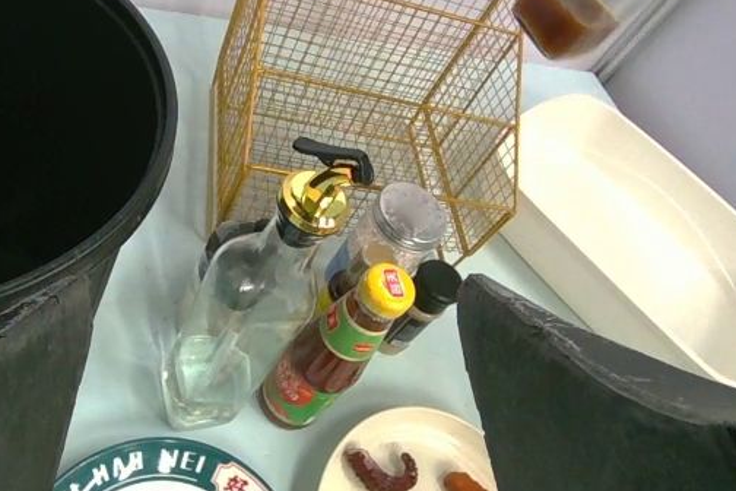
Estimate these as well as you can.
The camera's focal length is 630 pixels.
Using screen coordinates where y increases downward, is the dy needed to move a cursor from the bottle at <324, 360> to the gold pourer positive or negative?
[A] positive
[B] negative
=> [B] negative
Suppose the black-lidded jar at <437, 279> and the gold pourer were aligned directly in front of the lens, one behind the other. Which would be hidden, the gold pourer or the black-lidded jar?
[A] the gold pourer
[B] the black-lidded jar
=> [B] the black-lidded jar
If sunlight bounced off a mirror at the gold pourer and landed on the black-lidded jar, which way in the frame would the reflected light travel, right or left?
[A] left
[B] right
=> [B] right
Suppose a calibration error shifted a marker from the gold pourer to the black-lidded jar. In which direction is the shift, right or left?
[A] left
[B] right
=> [B] right
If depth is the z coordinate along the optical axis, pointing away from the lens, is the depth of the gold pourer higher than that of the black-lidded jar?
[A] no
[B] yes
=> [A] no
